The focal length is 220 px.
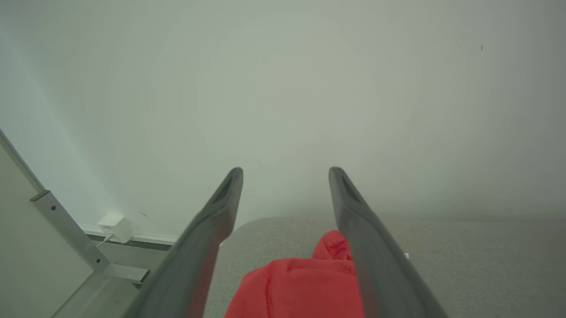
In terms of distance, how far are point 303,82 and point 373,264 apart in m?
0.388

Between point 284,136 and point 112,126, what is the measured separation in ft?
1.563

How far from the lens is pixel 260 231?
39.3 centimetres

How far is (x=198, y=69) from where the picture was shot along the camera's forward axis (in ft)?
1.425

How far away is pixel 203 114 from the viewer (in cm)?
48.1

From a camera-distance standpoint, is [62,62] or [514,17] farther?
[62,62]

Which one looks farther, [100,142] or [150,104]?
[100,142]

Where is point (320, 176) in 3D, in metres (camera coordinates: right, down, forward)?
(0.080, 0.015, 0.486)

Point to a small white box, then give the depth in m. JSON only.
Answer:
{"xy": [116, 226], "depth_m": 0.727}

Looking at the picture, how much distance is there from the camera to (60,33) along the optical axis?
464 millimetres

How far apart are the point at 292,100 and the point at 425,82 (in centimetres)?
23.1

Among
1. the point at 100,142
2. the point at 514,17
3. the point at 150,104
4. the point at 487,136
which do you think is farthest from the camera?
the point at 100,142

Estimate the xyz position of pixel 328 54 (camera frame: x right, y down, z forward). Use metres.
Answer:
(0.075, -0.200, 0.371)

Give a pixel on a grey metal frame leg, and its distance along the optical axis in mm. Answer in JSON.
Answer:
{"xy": [66, 229], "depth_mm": 570}

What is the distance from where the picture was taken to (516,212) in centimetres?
42.2

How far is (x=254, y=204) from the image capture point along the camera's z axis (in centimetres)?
57.0

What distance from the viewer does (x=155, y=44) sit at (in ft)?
1.409

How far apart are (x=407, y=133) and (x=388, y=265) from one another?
1.328 feet

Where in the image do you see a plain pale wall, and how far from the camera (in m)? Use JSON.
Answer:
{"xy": [283, 88], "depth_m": 0.415}

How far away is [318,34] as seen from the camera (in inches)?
14.18
